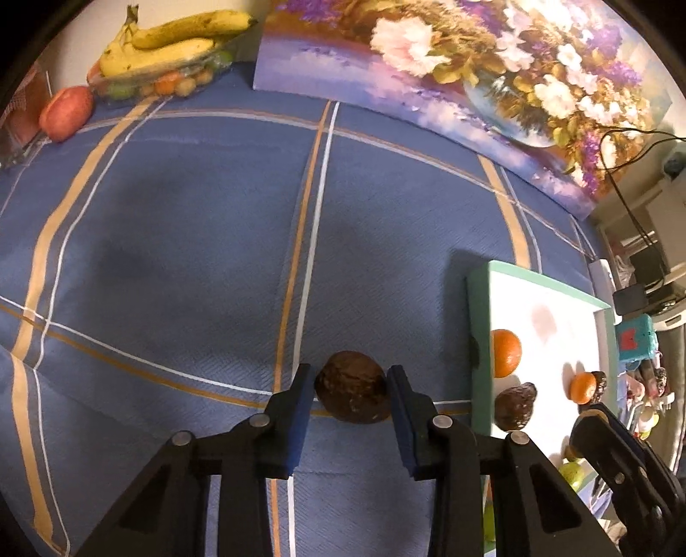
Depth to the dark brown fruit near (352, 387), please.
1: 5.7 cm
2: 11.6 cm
2
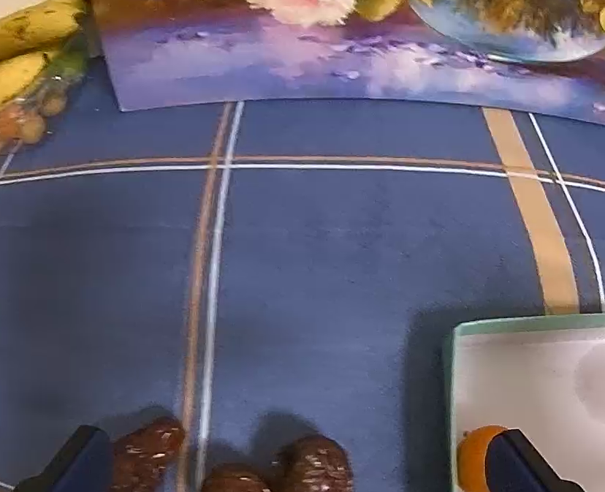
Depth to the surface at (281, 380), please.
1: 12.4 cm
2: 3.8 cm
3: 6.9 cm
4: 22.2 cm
4
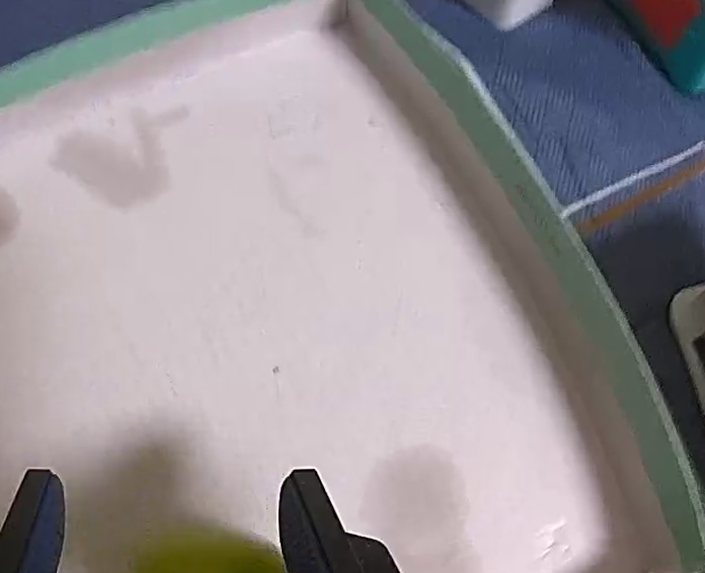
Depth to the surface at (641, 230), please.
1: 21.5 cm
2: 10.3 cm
1
